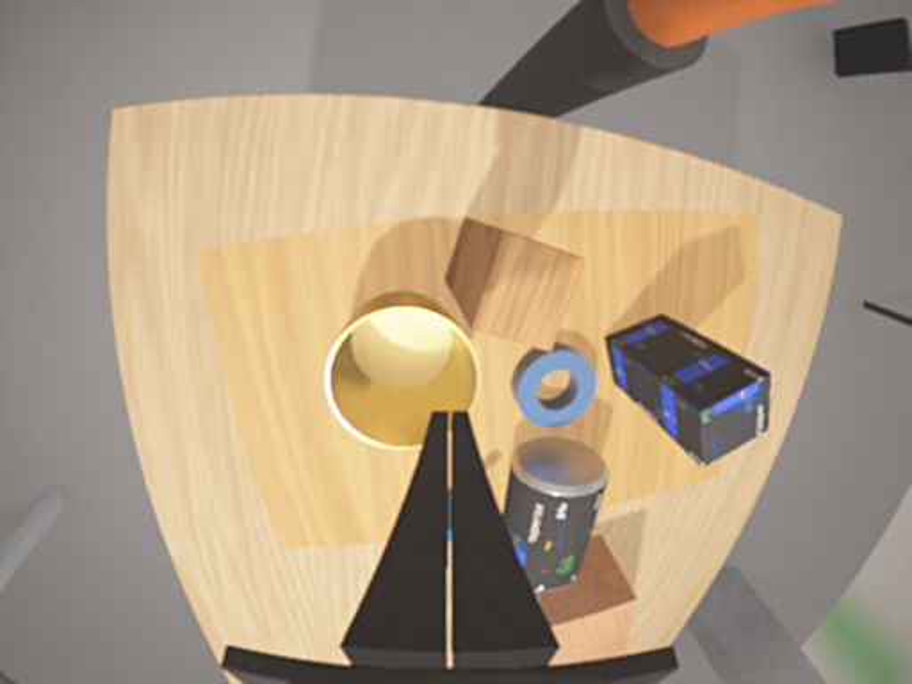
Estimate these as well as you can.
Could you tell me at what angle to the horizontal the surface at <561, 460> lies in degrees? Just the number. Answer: 90
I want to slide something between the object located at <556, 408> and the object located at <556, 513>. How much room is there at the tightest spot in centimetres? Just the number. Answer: 1.7
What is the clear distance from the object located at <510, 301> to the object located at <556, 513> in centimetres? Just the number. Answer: 11.2
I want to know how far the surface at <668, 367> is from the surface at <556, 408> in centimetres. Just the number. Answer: 9.3
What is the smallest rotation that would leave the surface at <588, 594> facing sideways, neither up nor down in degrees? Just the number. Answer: 0
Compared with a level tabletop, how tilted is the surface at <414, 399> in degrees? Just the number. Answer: 81
